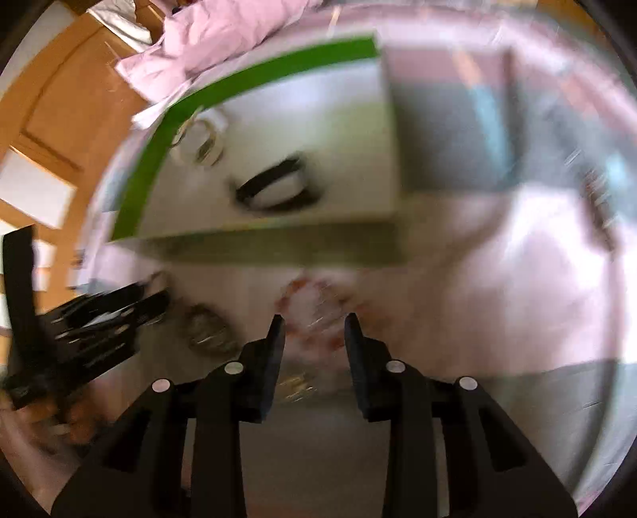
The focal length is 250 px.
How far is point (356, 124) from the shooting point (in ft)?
0.677

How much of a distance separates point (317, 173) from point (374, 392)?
179mm

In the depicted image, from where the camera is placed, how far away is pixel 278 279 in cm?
18.6

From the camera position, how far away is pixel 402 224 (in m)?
0.164

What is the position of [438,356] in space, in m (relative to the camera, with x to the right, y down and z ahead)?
(0.077, 0.060, 0.130)

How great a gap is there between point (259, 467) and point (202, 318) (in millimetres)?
141

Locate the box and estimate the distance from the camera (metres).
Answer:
[278, 243], 0.139 metres

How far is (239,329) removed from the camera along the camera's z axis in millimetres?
185

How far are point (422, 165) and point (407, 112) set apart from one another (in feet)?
0.227

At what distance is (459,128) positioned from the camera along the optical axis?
0.553 ft

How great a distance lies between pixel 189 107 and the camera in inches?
9.76

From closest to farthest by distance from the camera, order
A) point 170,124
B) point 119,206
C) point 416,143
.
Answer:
point 416,143 < point 119,206 < point 170,124

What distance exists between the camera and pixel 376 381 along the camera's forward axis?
0.239 feet

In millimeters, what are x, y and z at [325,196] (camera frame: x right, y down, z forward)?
(9, -51, 192)

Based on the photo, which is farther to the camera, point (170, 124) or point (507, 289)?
point (170, 124)

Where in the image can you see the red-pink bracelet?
(314, 302)

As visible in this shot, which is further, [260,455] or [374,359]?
[260,455]

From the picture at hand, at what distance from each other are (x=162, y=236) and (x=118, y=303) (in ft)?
0.349

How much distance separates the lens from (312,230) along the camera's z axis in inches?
4.54
